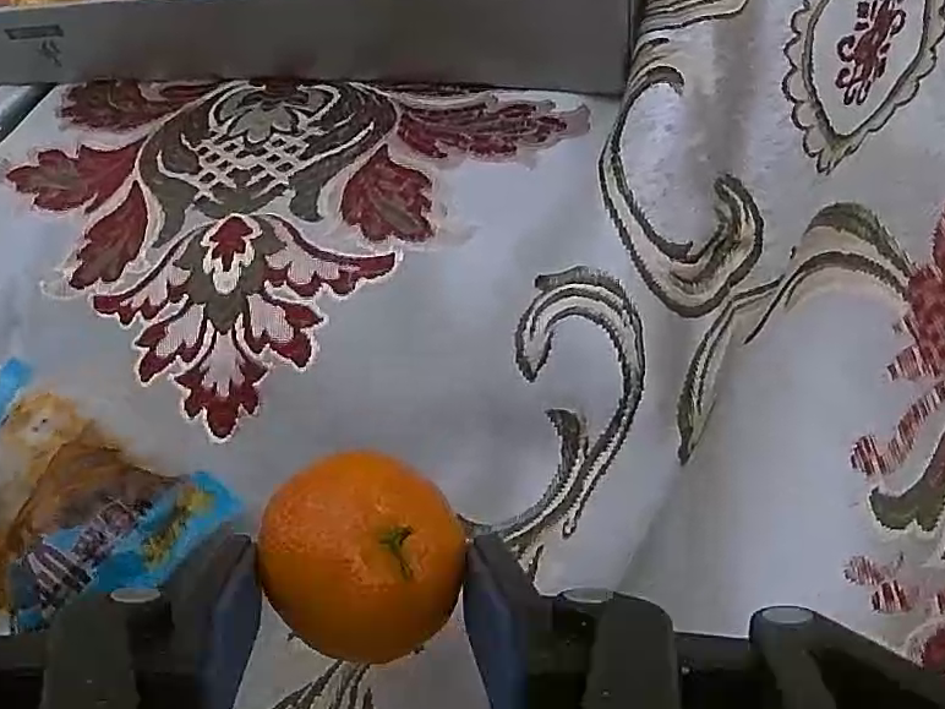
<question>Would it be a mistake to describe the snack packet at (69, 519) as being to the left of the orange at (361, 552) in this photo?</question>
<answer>No</answer>
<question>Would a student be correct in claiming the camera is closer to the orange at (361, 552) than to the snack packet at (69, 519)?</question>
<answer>Yes</answer>
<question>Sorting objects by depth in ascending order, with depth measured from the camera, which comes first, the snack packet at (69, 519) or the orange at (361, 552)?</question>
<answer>The orange</answer>
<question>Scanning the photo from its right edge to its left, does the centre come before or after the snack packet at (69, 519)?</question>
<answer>Before</answer>
